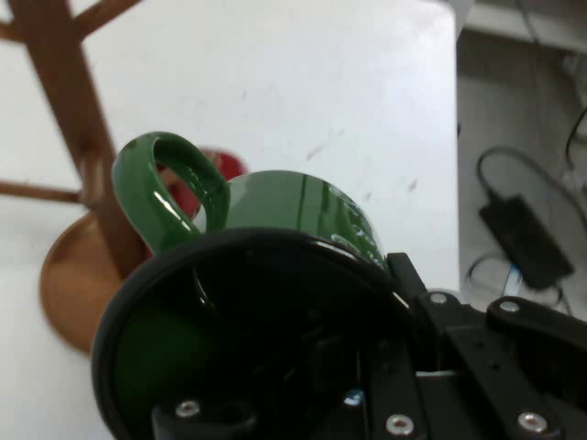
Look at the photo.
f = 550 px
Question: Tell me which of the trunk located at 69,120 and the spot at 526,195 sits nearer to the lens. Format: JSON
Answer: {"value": "trunk located at 69,120"}

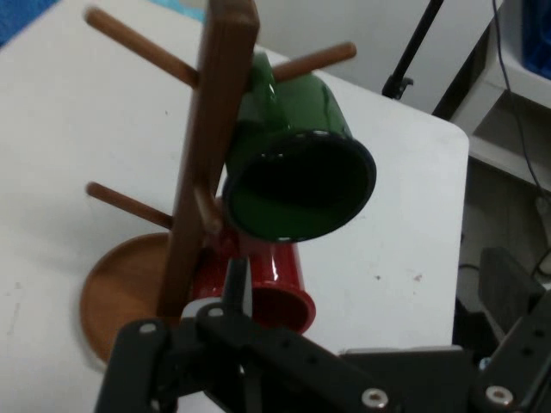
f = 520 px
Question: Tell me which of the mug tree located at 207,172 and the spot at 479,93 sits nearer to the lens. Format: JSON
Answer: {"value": "mug tree located at 207,172"}

